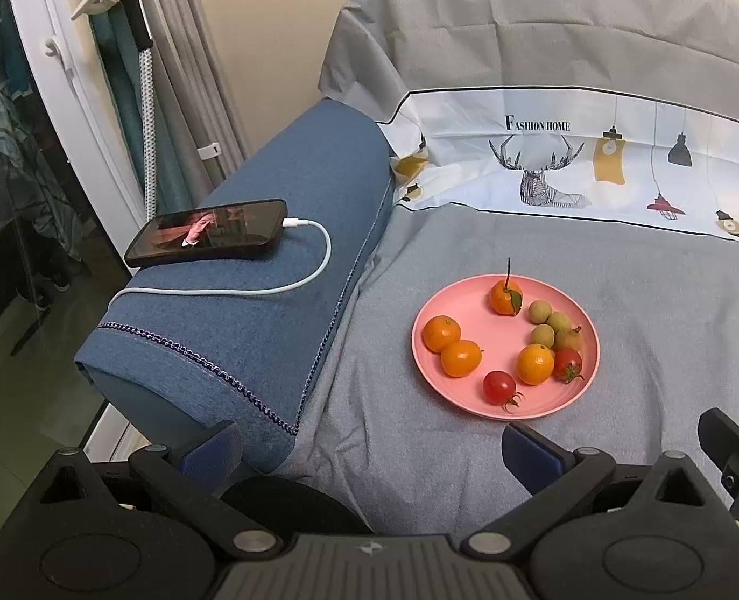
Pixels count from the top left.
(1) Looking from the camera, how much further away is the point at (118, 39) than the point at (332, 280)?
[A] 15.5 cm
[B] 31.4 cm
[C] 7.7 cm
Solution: [A] 15.5 cm
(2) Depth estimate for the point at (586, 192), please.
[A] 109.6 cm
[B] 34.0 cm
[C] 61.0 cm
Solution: [C] 61.0 cm
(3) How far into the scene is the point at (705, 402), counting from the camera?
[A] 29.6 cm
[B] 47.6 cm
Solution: [A] 29.6 cm
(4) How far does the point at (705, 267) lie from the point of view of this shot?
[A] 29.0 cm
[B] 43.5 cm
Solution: [B] 43.5 cm
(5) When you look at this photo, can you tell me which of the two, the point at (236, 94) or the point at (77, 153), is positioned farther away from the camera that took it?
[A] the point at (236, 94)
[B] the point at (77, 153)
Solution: [A] the point at (236, 94)
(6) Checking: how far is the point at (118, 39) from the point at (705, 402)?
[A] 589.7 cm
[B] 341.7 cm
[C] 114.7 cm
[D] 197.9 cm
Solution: [C] 114.7 cm
